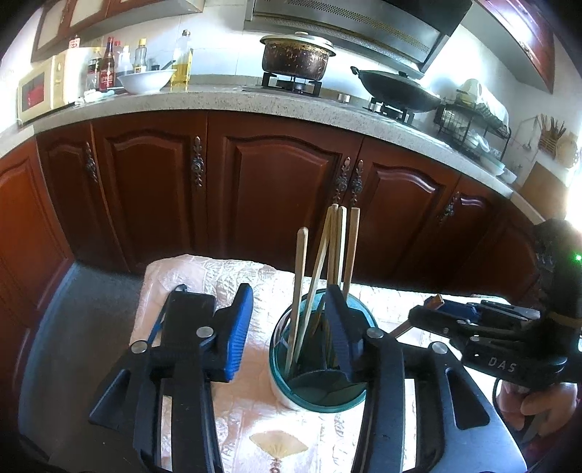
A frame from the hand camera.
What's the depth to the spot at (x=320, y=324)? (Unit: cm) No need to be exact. 23 centimetres from the camera.
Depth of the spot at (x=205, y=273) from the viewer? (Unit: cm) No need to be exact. Its depth is about 33 centimetres.
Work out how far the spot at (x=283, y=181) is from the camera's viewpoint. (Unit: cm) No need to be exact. That's 59 centimetres.
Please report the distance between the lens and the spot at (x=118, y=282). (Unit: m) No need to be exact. Approximately 0.82 metres.
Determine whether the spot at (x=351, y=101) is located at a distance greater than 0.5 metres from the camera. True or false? true
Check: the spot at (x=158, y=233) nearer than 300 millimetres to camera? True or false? false
